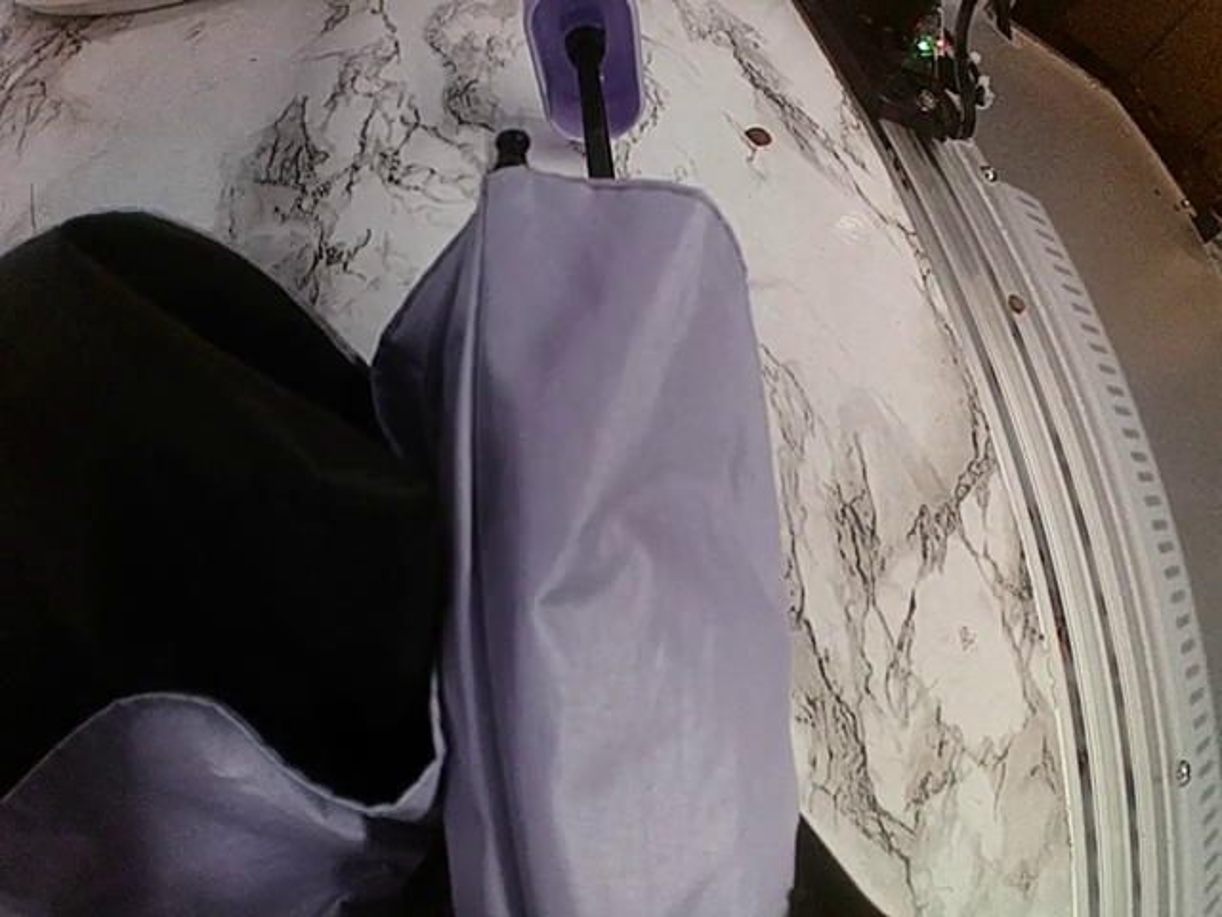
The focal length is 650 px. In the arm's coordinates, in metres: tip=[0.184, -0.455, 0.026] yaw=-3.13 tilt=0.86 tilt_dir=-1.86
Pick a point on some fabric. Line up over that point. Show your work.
Fabric: pixel (566, 367)
Going straight down, the gripper lands at: (590, 792)
Gap right in the picture ~ -0.023 m
Gap up in the picture ~ 0.044 m
Picture right, in the arm's axes = (cos(yaw), sin(yaw)) = (cos(-3.13), sin(-3.13)) = (-1.000, -0.012)
Picture up, in the arm's axes = (-sin(yaw), cos(yaw)) = (0.012, -1.000)
Move = gap right * picture right + gap up * picture up = -0.023 * (-1.000, -0.012) + 0.044 * (0.012, -1.000) = (0.024, -0.044) m
New position = tip + move = (0.184, -0.455) + (0.024, -0.044) = (0.208, -0.499) m
Distance to move = sqrt(0.024**2 + (-0.044)**2) = 0.050 m
Already lined up (within 0.02 m)? 0.050 >= 0.02, so no
